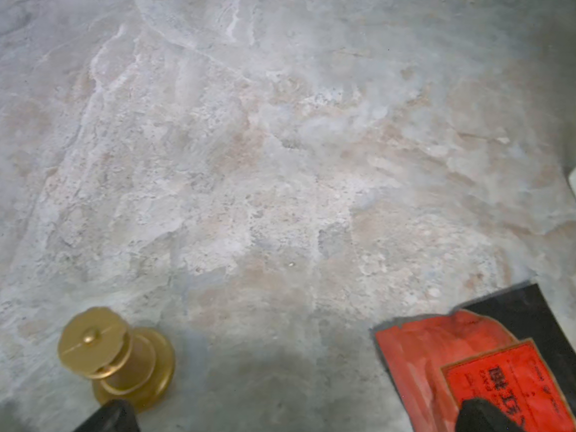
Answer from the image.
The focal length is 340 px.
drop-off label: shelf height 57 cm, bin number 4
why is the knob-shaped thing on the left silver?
it's not silver, it's gold
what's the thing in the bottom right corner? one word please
packet
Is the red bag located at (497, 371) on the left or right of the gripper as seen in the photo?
right
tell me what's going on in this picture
a grey and beige stone-look surface fills most of the view. there's a shiny gold knob-shaped object at the lower left and a red and black packet with printed characters at the lower right. dark gripper tips poke in along the bottom edge, and a sliver of something white shows at the right edge.
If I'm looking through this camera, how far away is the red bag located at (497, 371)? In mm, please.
around 140 millimetres
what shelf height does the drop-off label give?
the label gives a shelf height of 57 cm.
